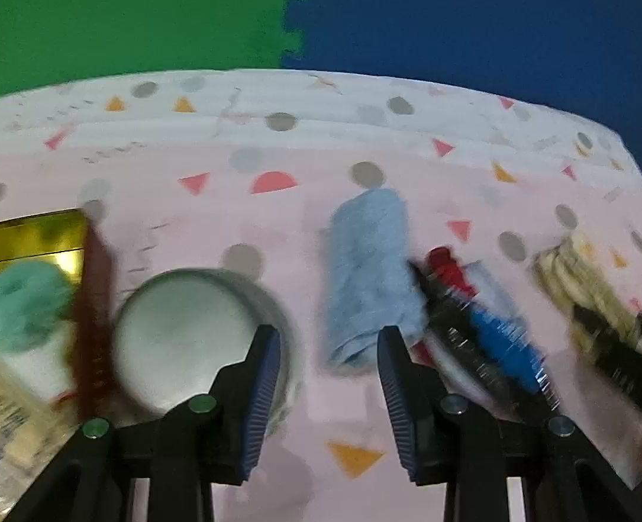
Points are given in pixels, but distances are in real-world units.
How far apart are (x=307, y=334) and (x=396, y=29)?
351mm

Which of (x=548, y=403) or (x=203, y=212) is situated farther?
(x=203, y=212)

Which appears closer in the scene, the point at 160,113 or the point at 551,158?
the point at 160,113

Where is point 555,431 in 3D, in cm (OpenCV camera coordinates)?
(5.3, 4.0, 6.4)

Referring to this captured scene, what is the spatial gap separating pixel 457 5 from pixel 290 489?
0.48m

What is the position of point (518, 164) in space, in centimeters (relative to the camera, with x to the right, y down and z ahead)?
(22.3, -10.5, 35.5)

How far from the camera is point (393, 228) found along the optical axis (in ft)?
0.72

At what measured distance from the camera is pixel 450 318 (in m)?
0.21

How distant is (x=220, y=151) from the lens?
30.6cm

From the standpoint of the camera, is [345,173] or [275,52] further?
[275,52]

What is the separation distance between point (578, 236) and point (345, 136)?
0.797 feet

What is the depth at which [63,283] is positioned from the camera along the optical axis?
190mm

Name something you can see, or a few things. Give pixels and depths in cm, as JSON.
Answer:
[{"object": "metal bowl", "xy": [180, 338], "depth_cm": 18.1}, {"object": "teal fluffy ball", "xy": [23, 305], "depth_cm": 16.6}, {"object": "rolled pale blue towel", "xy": [369, 273], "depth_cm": 20.1}]

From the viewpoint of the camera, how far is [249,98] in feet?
1.14

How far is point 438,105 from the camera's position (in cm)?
38.5

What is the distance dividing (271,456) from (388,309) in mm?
111

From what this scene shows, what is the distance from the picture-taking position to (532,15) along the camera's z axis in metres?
0.32

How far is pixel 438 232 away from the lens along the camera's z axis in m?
0.29
